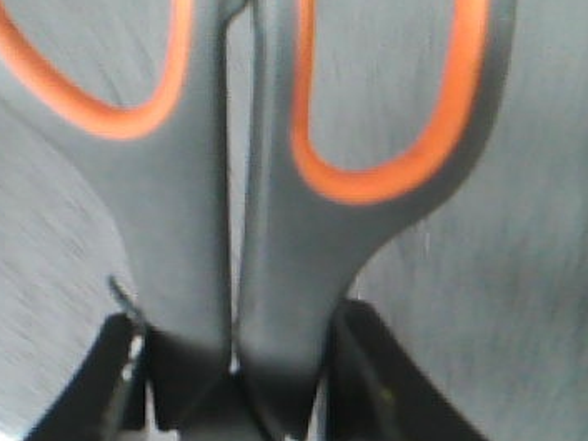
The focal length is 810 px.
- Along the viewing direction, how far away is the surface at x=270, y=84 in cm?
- 9.8 cm
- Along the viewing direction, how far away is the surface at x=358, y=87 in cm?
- 32.4 cm
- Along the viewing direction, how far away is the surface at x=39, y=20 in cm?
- 30.7 cm
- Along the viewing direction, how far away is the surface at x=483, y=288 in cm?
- 32.3 cm
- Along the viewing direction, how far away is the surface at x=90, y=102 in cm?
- 10.0 cm
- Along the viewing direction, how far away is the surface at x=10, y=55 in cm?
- 9.6 cm
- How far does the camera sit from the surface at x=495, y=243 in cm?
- 32.5 cm
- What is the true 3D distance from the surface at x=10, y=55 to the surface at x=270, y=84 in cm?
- 3.2 cm
